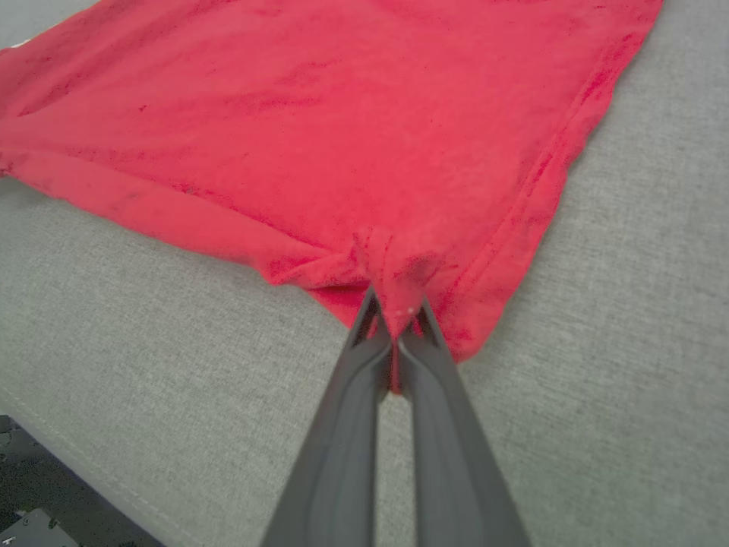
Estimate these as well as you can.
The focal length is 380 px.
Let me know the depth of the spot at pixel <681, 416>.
I'd say 4.7in.
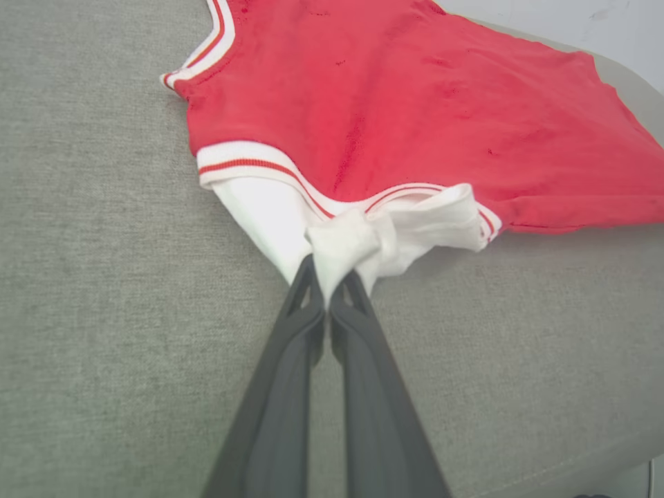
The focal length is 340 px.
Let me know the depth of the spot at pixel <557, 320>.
I'd say 7.8in.
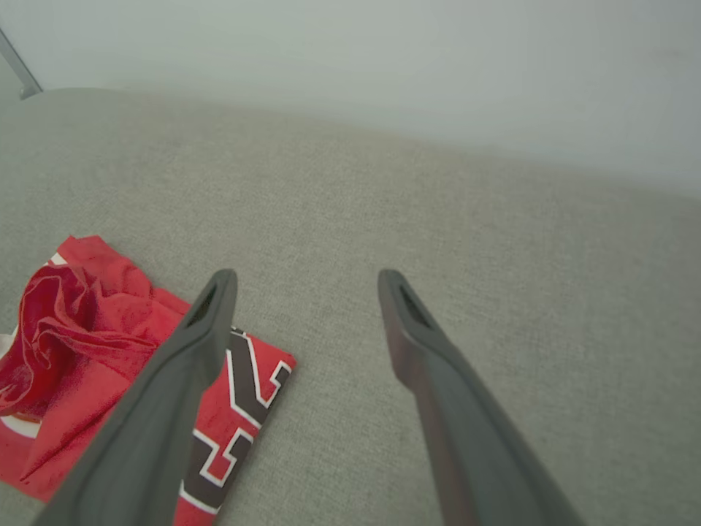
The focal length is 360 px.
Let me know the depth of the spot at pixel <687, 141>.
I'd say 17.9in.
